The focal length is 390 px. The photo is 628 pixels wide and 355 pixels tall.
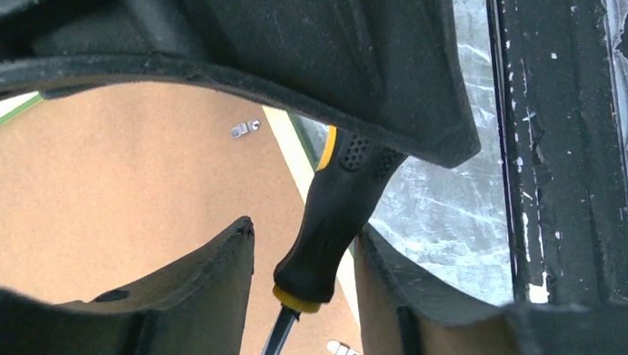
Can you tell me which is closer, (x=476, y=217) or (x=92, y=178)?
(x=476, y=217)

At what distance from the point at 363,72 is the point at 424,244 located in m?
0.199

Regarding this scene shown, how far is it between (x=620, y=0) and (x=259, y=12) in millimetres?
278

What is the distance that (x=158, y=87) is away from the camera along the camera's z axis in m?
0.317

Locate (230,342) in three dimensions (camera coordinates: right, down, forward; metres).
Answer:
(-0.023, 0.046, 0.110)

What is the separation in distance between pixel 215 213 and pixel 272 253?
5.3 cm

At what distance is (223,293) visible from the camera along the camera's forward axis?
101 mm

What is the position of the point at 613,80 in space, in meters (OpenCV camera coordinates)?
(0.191, -0.062, 0.245)

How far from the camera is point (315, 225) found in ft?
0.393

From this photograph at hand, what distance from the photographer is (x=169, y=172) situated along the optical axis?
30.6cm

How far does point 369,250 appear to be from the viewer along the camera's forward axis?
11.1cm

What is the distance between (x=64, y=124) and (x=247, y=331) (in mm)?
235

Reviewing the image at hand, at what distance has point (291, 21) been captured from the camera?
8.3 cm

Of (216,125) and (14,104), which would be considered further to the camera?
(14,104)

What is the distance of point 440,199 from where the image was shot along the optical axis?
0.266m

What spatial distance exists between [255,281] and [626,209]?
0.803ft

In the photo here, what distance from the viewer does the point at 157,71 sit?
74 mm

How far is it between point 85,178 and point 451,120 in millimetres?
317

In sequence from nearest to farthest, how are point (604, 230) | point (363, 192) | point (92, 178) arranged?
point (363, 192)
point (604, 230)
point (92, 178)

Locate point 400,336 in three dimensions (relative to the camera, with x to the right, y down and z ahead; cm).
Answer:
(1.4, 2.6, 6.4)

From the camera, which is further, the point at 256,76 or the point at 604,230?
the point at 604,230

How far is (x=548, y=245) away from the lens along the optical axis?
0.246 meters

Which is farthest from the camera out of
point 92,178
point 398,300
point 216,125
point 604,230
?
point 92,178
